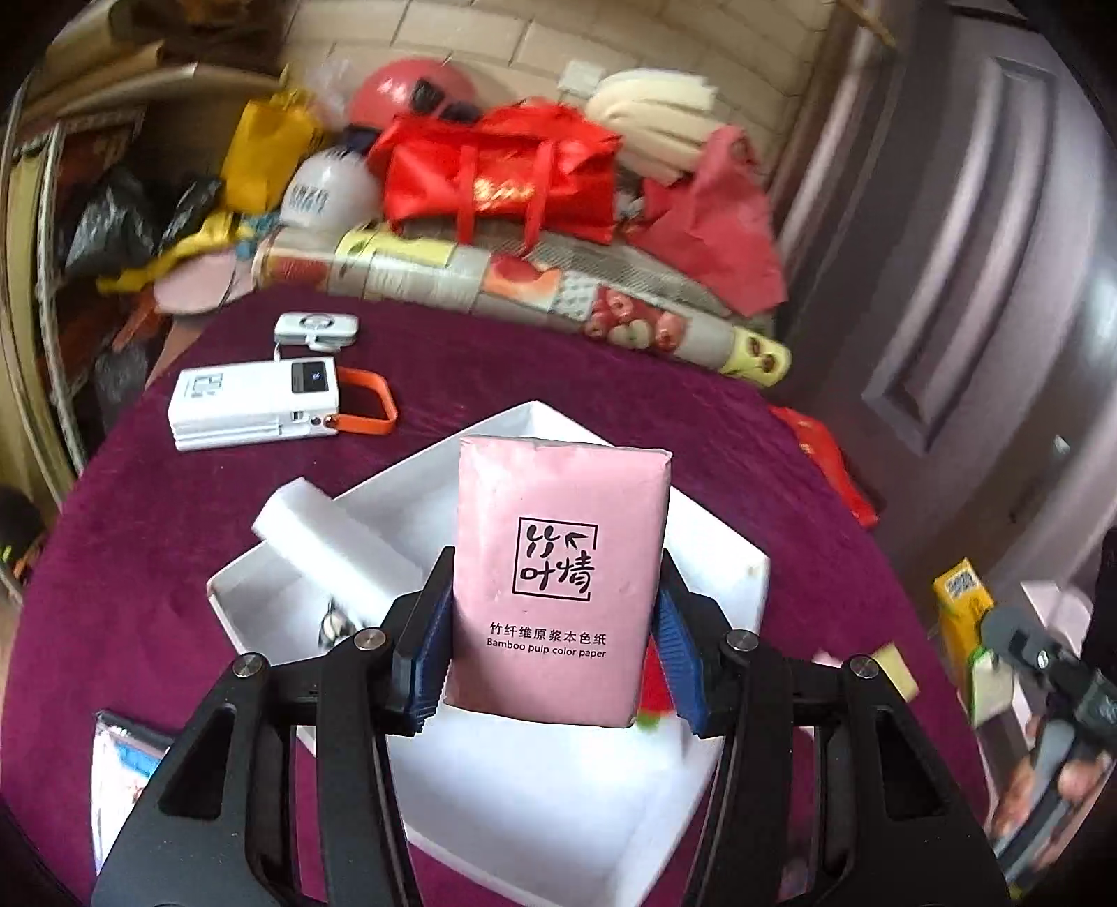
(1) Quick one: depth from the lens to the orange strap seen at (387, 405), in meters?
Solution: approx. 0.361 meters
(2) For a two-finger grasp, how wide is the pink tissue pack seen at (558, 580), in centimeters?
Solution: approx. 4.5 centimeters
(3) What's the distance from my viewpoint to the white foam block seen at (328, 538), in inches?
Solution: approx. 7.0 inches
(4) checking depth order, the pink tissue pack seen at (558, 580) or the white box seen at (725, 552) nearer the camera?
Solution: the pink tissue pack
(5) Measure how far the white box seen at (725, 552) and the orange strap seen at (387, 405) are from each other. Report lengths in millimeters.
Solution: approx. 317 millimeters
